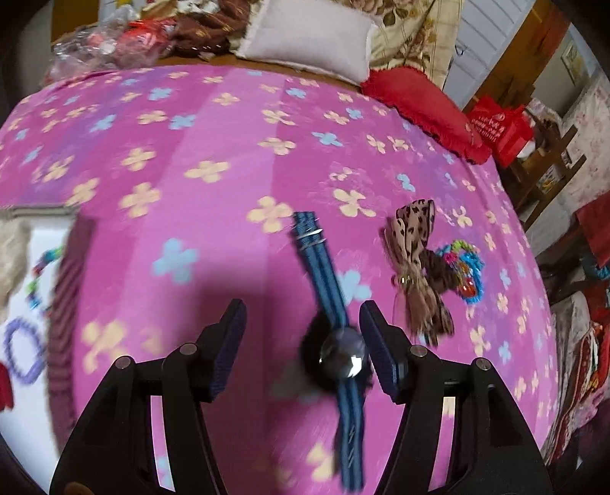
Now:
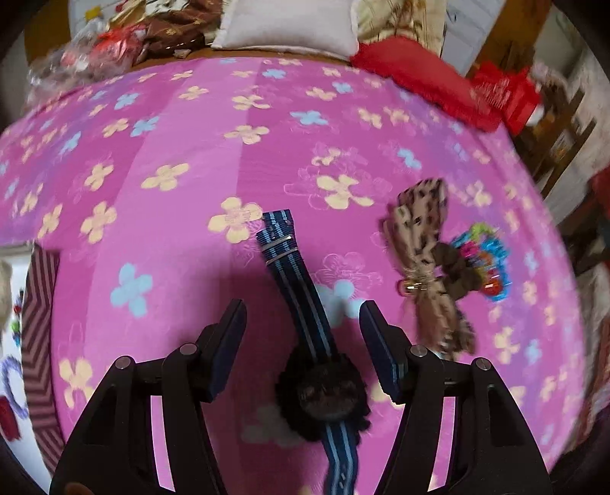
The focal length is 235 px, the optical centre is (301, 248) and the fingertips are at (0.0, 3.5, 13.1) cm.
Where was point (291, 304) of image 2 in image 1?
[316, 281]
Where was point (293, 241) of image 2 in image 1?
[320, 235]
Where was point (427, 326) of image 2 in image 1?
[415, 312]
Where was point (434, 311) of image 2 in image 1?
[421, 300]
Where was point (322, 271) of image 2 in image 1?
[337, 261]
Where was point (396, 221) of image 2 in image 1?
[394, 229]
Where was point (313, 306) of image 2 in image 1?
[334, 284]
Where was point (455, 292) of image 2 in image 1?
[437, 288]
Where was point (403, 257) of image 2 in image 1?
[398, 257]
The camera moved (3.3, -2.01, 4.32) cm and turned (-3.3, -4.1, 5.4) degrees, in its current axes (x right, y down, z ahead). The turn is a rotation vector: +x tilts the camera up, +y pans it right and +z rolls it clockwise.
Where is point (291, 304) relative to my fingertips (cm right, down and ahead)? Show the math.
Match in image 1: (316, 281)
Lens distortion: small
Without the rotation = (316, 281) rotated by (3.3, 4.1, -5.4) degrees = (335, 265)
Disparity in x = 335 − 291 = 44 px
Pixels from centre = 335 − 301 = 34 px
Depth = (focal length × move right − pixels from centre × move ahead) / disparity = (235 × 3.3 − 34 × 4.32) / 44 = (775.5 − 146.88) / 44 = 628.62 / 44 = 14.3 cm
Right of the camera = (x − centre x) × depth / focal length = (291 − 301) × 14.3 / 235 = -0.6 cm
Down from the camera = (y − centre y) × depth / focal length = (304 − 248) × 14.3 / 235 = 3.4 cm
Offset = (right, down, depth) − fingertips = (-0.6, 3.4, 14.3) − (0.0, 3.5, 13.1) = (-0.6, -0.1, 1.2) cm
Would the fingertips close on that exact spot? maybe
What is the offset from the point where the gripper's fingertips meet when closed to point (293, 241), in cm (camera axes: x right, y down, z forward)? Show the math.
Match in image 1: (320, 235)
Lens distortion: small
Without the rotation = (320, 235) rotated by (3.3, 4.1, -5.4) degrees = (335, 219)
Disparity in x = 335 − 293 = 42 px
Pixels from centre = 335 − 301 = 34 px
Depth = (focal length × move right − pixels from centre × move ahead) / disparity = (235 × 3.3 − 34 × 4.32) / 42 = (775.5 − 146.88) / 42 = 628.62 / 42 = 15.0 cm
Right of the camera = (x − centre x) × depth / focal length = (293 − 301) × 15.0 / 235 = -0.5 cm
Down from the camera = (y − centre y) × depth / focal length = (241 − 248) × 15.0 / 235 = -0.4 cm
Offset = (right, down, depth) − fingertips = (-0.5, -0.4, 15.0) − (0.0, 3.5, 13.1) = (-0.5, -3.9, 1.9) cm
Would the fingertips close on that exact spot? no
